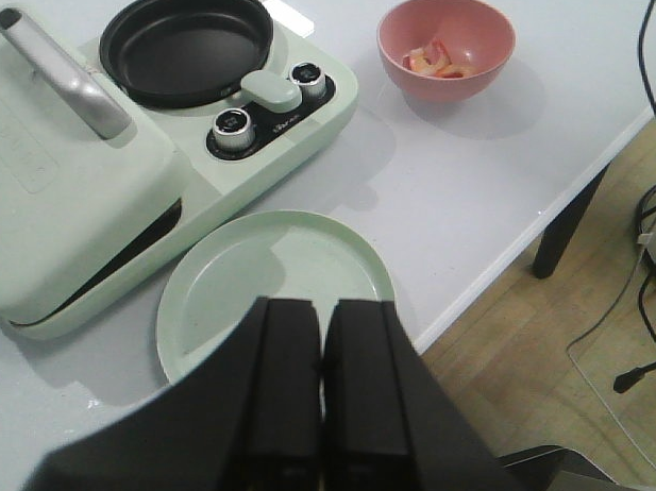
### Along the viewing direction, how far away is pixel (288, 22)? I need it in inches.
I'd say 24.3 in.

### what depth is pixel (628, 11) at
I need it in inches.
23.6 in or so.

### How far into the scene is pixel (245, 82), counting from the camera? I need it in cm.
I'd estimate 43.0 cm.

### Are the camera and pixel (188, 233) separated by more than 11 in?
Yes

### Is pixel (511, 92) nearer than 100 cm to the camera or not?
Yes

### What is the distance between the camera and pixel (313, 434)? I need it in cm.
It's about 7.6 cm away.

